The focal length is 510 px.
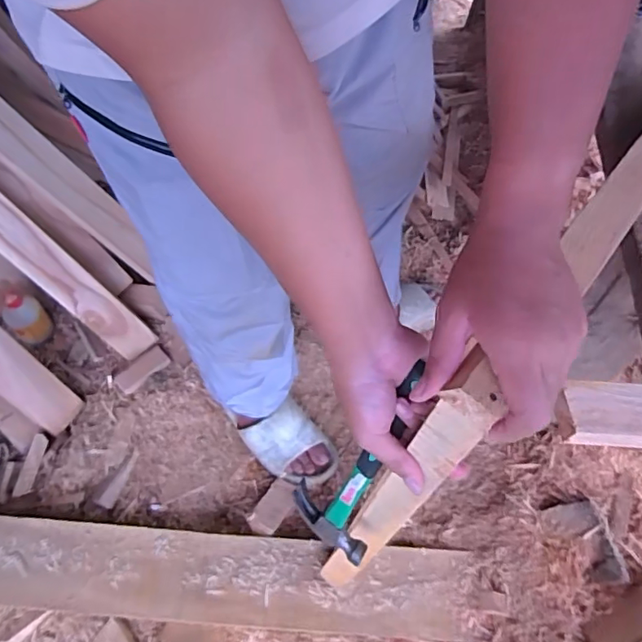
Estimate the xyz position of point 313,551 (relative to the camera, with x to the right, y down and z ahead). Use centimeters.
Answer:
(-1.8, 35.1, 87.6)

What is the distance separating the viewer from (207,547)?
0.875 meters

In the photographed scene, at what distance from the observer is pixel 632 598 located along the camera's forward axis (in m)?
0.819

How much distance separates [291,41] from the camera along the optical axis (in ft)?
0.974

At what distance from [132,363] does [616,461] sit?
895 mm

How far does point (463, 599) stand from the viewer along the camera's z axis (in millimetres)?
850

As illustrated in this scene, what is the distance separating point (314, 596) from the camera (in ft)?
2.787

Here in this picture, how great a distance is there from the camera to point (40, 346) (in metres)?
1.078

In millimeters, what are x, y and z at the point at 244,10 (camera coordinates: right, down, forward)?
(-44, -175, 260)

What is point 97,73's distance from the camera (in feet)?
1.164

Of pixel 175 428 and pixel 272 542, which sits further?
pixel 175 428

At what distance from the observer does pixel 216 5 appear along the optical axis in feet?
0.806

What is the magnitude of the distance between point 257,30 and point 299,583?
0.809 m

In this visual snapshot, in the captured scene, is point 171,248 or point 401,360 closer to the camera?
point 401,360

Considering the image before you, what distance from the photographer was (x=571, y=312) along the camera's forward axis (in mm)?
348

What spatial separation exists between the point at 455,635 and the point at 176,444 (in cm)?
54.8

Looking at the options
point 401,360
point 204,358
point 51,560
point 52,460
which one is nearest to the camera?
point 401,360

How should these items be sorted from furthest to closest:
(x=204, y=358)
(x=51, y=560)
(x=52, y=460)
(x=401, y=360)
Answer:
(x=52, y=460) > (x=51, y=560) > (x=204, y=358) > (x=401, y=360)

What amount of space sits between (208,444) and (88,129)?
2.366 feet

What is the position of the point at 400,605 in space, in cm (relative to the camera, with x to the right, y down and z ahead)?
(11.3, 41.1, 84.7)

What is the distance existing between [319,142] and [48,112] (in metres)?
1.042

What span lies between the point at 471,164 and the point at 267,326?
1.093 metres

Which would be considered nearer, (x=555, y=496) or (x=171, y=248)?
(x=171, y=248)
